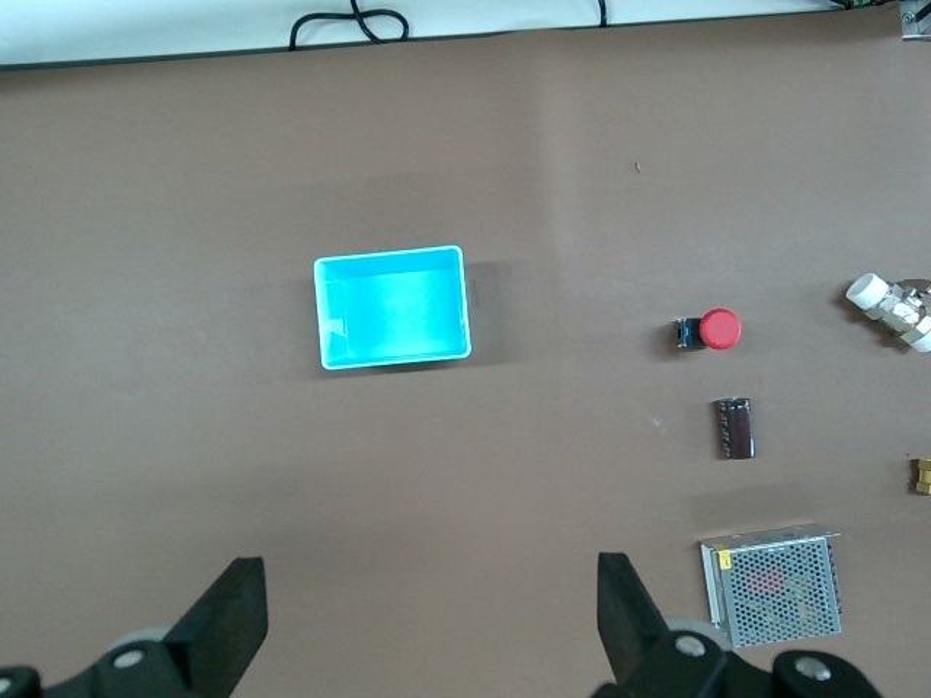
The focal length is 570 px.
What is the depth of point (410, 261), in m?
0.573
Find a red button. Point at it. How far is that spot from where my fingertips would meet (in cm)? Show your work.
Where the fingertips would meet: at (434, 568), depth ≈ 16.4 cm
Red button: at (719, 327), depth ≈ 52.6 cm
Ahead = object depth − fingertip depth = 52.6 − 16.4 = 36.2 cm
Right of the fingertips ≈ 24.4 cm
Down from the fingertips ≈ -8.8 cm
Total distance = √(ahead² + right² + down²) = √(36.2² + 24.4² + (-8.8)²) = 44.5 cm
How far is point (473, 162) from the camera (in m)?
0.610
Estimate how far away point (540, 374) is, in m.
0.605
